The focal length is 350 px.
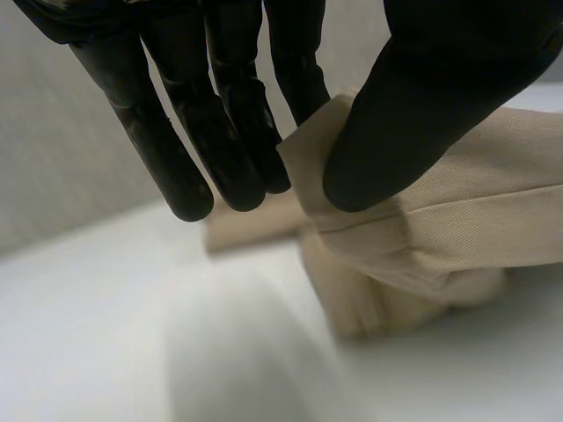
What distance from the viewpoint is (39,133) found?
0.568m

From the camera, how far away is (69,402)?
0.949ft

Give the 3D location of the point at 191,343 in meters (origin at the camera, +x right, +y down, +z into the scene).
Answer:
(-0.084, 0.119, 0.317)

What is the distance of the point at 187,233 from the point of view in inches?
20.53

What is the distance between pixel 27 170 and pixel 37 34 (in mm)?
215

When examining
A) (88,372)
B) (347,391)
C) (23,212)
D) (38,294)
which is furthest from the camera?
(23,212)

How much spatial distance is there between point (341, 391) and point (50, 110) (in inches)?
24.02

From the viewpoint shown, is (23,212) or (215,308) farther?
(23,212)

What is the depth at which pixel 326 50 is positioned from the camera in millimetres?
703

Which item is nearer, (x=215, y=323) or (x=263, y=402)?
(x=263, y=402)

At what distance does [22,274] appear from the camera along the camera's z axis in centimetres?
54.2

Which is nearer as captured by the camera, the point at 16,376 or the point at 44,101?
the point at 16,376

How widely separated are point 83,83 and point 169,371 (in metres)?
0.506

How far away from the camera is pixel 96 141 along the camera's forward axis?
0.600m

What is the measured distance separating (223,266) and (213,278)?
2.0cm

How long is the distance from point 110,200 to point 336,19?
567 millimetres

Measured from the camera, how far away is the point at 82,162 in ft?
1.974

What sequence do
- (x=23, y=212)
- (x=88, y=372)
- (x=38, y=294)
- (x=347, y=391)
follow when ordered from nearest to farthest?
(x=347, y=391)
(x=88, y=372)
(x=38, y=294)
(x=23, y=212)

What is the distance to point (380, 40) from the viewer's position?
2.432 ft

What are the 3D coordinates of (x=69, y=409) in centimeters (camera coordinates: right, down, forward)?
(-17.5, 16.1, 28.2)

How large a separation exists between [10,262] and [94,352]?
388mm

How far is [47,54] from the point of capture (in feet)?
1.782

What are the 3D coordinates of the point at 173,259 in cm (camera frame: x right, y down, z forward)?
(-14.5, 6.1, 46.1)
